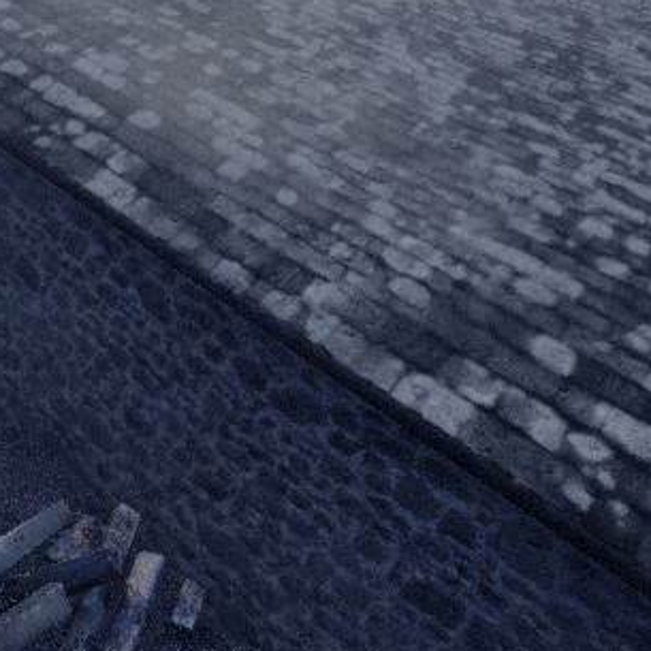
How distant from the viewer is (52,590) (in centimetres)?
510

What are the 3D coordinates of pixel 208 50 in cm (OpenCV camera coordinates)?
(-140, -328, 756)

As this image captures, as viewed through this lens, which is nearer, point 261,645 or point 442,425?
point 442,425

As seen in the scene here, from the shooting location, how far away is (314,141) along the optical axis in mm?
6775

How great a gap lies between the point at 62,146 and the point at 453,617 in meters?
5.27

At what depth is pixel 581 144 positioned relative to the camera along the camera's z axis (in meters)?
7.03

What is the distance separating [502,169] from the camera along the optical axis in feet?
22.1

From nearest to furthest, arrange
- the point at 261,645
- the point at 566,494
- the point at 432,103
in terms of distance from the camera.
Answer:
1. the point at 566,494
2. the point at 261,645
3. the point at 432,103

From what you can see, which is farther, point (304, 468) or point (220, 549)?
point (220, 549)

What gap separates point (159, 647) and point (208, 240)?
3.17 metres

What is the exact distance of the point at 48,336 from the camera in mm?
6784

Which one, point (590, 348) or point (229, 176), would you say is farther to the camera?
point (229, 176)

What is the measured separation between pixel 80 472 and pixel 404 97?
5106 millimetres

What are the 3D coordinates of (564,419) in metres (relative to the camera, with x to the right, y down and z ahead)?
(1.66, 0.59, 5.25)

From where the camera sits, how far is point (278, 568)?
5997mm

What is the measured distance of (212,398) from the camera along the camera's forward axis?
6.08 meters

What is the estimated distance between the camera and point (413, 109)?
721cm

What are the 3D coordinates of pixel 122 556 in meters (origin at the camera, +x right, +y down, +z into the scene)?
(-1.71, 1.83, 6.04)

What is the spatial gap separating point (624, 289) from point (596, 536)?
210 centimetres

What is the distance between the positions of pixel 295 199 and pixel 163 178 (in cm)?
130

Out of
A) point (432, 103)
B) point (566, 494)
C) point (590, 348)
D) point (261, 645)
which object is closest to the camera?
point (566, 494)

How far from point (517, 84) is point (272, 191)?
3.33 m

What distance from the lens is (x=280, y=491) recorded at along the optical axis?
5.91 metres
